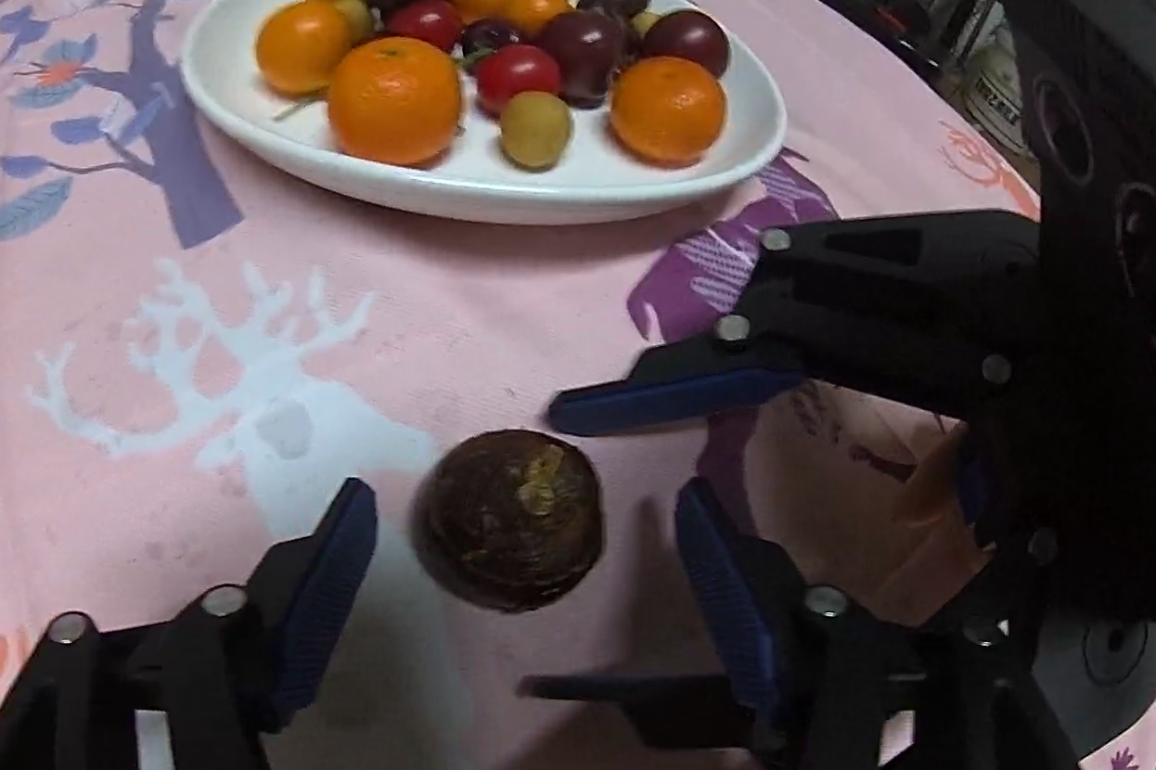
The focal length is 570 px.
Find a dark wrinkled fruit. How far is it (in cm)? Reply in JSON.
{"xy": [510, 505], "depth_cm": 11.4}
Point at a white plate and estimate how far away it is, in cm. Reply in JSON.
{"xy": [603, 195], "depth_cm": 14.5}
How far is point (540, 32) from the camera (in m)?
0.20
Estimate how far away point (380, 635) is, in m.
0.11
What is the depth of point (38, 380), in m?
0.12
